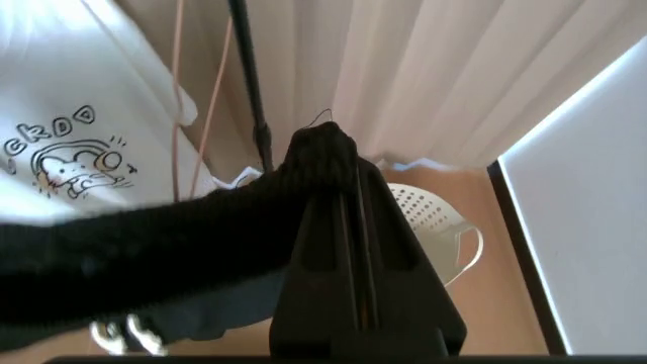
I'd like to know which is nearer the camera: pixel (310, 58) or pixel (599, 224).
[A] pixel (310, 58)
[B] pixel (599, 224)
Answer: A
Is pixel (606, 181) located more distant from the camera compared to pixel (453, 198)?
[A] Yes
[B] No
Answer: B
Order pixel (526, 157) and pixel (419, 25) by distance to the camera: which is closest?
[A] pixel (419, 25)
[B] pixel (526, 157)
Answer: A
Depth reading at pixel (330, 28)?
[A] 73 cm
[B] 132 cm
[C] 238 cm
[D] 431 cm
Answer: A
